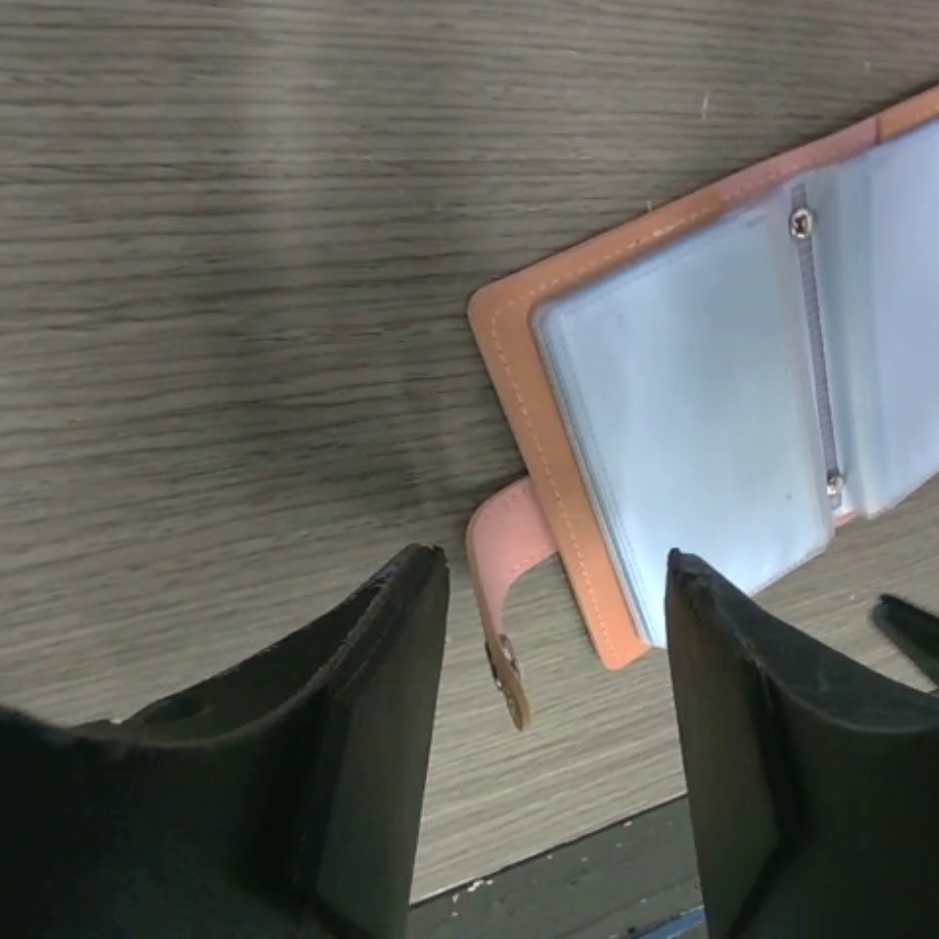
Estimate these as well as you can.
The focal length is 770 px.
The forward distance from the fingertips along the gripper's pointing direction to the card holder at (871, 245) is 7 cm.
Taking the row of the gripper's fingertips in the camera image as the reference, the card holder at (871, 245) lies above it.
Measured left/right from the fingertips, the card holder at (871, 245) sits 7 cm right.
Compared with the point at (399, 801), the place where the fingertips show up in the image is higher.
